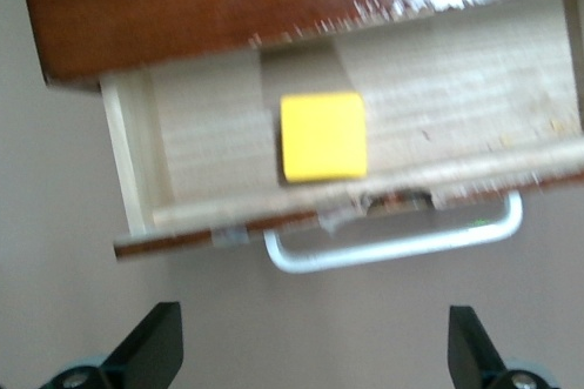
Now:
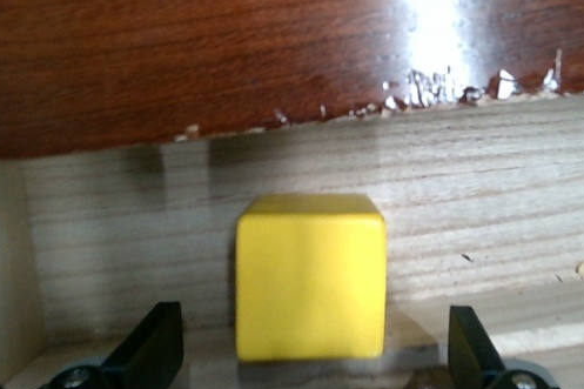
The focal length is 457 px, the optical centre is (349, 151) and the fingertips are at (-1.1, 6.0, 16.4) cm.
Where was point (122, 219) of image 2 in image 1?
[213, 122]
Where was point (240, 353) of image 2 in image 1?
[287, 175]
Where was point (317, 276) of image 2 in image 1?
[325, 128]
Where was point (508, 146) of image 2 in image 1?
[446, 61]
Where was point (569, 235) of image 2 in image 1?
[493, 118]
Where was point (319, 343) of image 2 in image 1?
[328, 166]
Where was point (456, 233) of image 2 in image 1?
[418, 120]
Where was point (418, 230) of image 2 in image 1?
[393, 119]
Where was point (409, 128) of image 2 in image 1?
[381, 51]
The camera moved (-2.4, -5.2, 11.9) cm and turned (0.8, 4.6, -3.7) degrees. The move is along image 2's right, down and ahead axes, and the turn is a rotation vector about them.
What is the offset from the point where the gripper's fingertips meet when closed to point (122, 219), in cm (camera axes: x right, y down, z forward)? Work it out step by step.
In image 1: (213, 122)
Lens distortion: small
With the camera's turn undone = (213, 122) rotated by (-0.8, -4.6, 3.7) degrees = (174, 118)
Shift in y = 118 - 219 = -101 px
Pixels from centre = 118 - 151 = -33 px
Depth = (focal length · move down - pixels from centre · move ahead) / shift = (457 · (-5.2) - (-33) · 11.9) / (-101) = (-2376.4 - (-392.7)) / (-101) = -1983.7 / (-101) = 19.6 cm
Right of the camera = (x - centre x) · depth / focal length = (122 - 349) · 19.6 / 457 = -9.7 cm
Down from the camera = (y - centre y) · depth / focal length = (219 - 151) · 19.6 / 457 = 2.9 cm
From the fingertips = (right, down, depth) - fingertips = (-9.7, 2.9, 19.6) - (-1.1, 6.0, 16.4) = (-8.6, -3.1, 3.2) cm
Between the fingers? no
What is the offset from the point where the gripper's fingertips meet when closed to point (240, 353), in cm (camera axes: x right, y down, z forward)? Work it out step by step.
In image 1: (287, 175)
Lens distortion: small
With the camera's turn undone = (287, 175) rotated by (-0.8, -4.6, 3.7) degrees = (247, 176)
Shift in y = 176 - 353 = -177 px
Pixels from centre = 176 - 151 = 25 px
Depth = (focal length · move down - pixels from centre · move ahead) / shift = (457 · (-5.2) - 25 · 11.9) / (-177) = (-2376.4 - 297.5) / (-177) = -2673.9 / (-177) = 15.1 cm
Right of the camera = (x - centre x) · depth / focal length = (240 - 349) · 15.1 / 457 = -3.6 cm
Down from the camera = (y - centre y) · depth / focal length = (353 - 151) · 15.1 / 457 = 6.7 cm
From the fingertips = (right, down, depth) - fingertips = (-3.6, 6.7, 15.1) - (-1.1, 6.0, 16.4) = (-2.5, 0.7, -1.3) cm
Between the fingers? maybe
